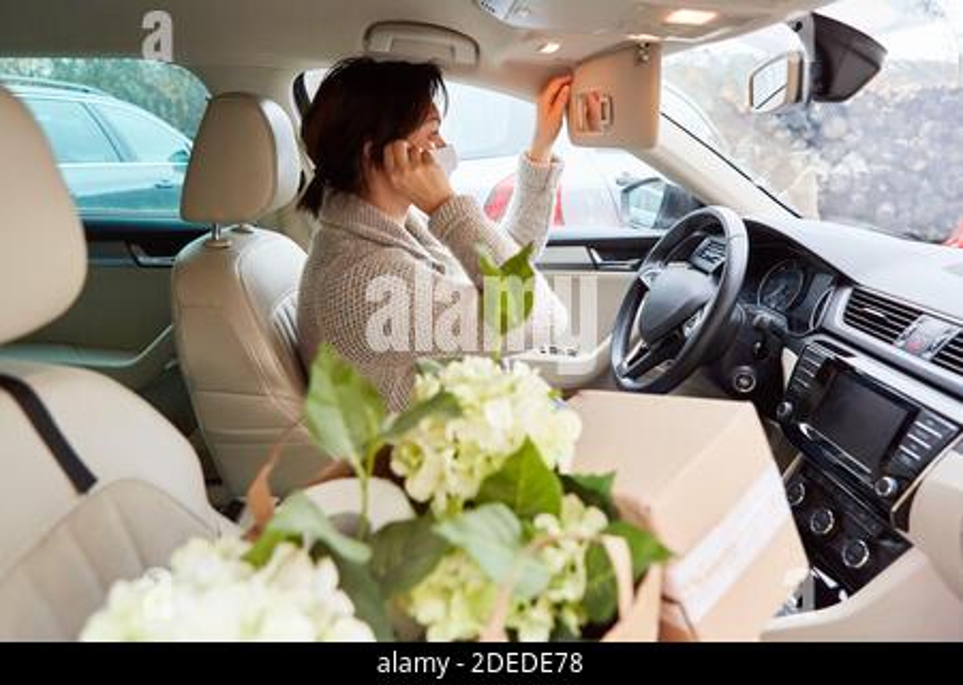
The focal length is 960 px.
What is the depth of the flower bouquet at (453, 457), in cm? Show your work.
Edge pixels: (82, 629), (659, 629)
Real size ≈ 34.9 cm
Size in pixels = 659 - 82 = 577 px
Depth = focal length * real size / size in pixels = 960 * 34.9 / 577 = 58.1 cm
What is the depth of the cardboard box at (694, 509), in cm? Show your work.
Edge pixels: (649, 394), (741, 641)
Real size ≈ 19.4 cm
Size in pixels = sqrt((741 - 649)^2 + (641 - 394)^2) = 264 px
Depth = focal length * real size / size in pixels = 960 * 19.4 / 264 = 70.5 cm
